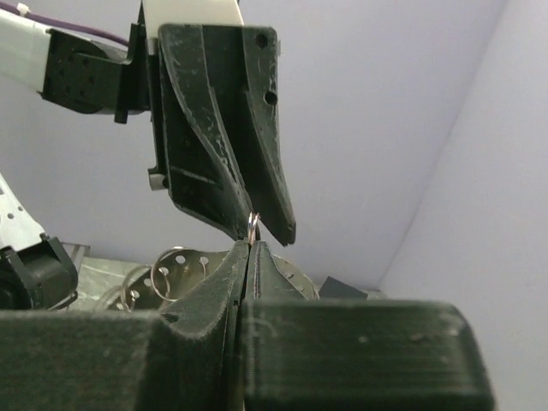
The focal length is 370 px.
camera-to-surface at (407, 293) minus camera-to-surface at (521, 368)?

By about 265mm.

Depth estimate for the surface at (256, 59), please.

202mm or so.

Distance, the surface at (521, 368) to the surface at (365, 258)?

approx 384mm

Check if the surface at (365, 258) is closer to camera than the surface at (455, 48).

No.

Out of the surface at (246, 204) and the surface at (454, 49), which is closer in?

Pretty sure it's the surface at (246, 204).

